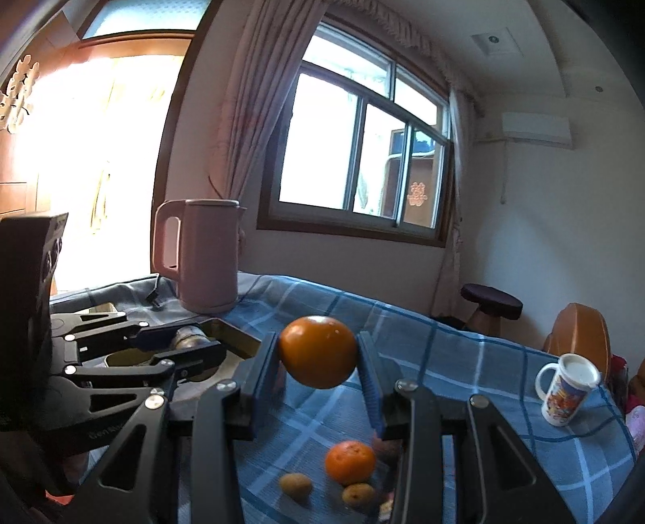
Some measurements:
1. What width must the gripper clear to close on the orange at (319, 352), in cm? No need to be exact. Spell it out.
Three centimetres
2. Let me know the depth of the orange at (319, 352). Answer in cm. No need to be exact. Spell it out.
Ten centimetres
